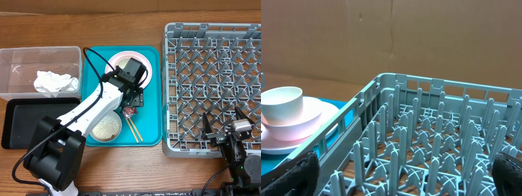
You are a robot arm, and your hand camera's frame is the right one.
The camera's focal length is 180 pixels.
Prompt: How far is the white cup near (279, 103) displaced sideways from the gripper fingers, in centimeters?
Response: Seen from the wrist camera, the white cup near (279, 103) is offset from the fingertips by 22.1 centimeters to the left.

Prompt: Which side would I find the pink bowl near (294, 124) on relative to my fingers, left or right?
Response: Relative to the end effector, the pink bowl near (294, 124) falls on the left.

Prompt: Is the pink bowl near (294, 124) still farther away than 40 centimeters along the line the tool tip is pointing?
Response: No.

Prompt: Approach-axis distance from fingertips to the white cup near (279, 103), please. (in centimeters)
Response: For the fingertips to be even with the white cup near (279, 103), the arm must advance 20.8 centimeters.

